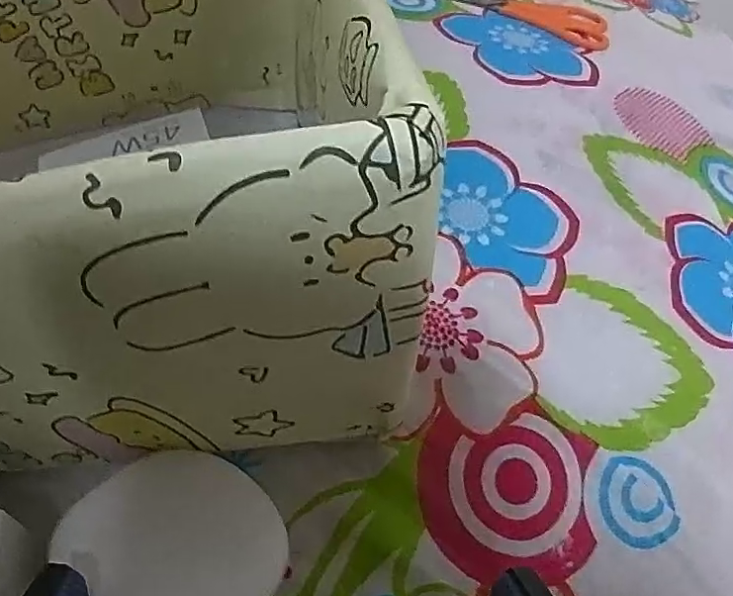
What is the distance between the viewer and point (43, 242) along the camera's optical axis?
0.078m

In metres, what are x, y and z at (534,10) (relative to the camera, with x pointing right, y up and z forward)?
(0.100, 0.170, 0.319)

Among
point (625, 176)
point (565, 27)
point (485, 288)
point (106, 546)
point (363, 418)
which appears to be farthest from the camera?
point (565, 27)

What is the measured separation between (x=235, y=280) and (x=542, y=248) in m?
0.137

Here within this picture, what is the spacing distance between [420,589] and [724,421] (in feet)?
0.364

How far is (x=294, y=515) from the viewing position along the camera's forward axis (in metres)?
0.146

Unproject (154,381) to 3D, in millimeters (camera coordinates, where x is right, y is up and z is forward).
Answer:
(-40, -15, 111)

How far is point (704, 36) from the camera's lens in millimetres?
335

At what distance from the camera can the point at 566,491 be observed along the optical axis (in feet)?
0.499

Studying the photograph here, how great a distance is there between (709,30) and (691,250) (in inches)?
9.65

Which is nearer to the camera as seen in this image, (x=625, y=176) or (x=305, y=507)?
(x=305, y=507)

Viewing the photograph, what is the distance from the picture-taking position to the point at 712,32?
0.342 metres

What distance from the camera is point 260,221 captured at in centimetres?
8.5

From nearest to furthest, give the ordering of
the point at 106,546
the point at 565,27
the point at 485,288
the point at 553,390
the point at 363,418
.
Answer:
the point at 106,546
the point at 363,418
the point at 553,390
the point at 485,288
the point at 565,27

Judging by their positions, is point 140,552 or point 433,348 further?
point 433,348

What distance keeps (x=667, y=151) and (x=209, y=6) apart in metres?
0.196

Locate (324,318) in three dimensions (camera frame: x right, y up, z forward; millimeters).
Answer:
(-7, -4, 107)

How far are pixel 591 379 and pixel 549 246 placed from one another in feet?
0.171

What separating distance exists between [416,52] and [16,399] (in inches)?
9.44

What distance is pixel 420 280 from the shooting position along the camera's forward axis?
0.106m

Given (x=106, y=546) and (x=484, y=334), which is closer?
(x=106, y=546)

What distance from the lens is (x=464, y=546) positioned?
0.142 metres

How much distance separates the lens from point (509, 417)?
0.541 ft
